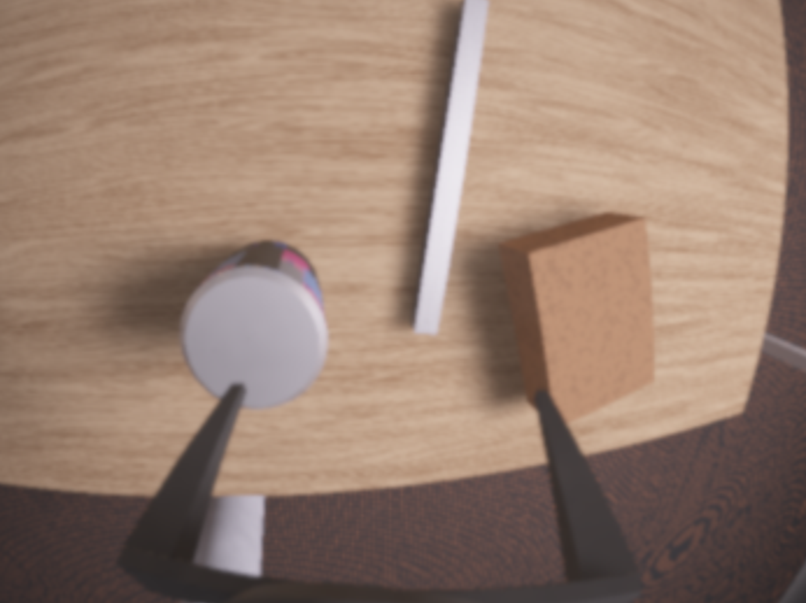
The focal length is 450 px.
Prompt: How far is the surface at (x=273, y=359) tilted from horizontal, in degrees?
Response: 0

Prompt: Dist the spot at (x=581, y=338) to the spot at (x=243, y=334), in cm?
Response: 23.6

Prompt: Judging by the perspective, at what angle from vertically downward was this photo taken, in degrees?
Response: 19

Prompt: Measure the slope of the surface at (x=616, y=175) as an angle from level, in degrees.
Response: 0

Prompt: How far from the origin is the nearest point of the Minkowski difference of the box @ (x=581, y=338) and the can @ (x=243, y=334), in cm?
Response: 13.6

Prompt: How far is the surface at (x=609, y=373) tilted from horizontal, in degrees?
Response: 0

